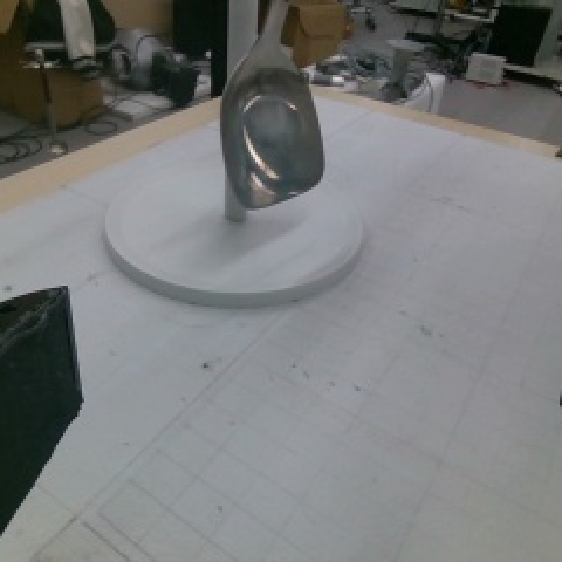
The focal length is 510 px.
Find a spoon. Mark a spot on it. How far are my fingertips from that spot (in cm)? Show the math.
Where the fingertips would meet: at (312, 314), depth ≈ 11.4 cm
Spoon: at (270, 127), depth ≈ 33.6 cm
Ahead = object depth - fingertip depth = 33.6 - 11.4 = 22.2 cm
Right of the fingertips ≈ -0.9 cm
Down from the fingertips ≈ -10.9 cm
Distance = sqrt(ahead^2 + right^2 + down^2) = sqrt(22.2^2 + (-0.9)^2 + (-10.9)^2) = 24.7 cm
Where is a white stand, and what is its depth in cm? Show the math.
Position in the image: (211, 261)
Edges: (105, 218), (355, 260)
Size in the image = sqrt((355 - 105)^2 + (260 - 218)^2) = 254 px
Actual size ≈ 19.9 cm
Depth = focal length * actual size / size in the image = 510 * 19.9 / 254 = 40.0 cm
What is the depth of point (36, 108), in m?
2.10
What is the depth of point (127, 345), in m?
0.31
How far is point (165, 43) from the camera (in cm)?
274.5
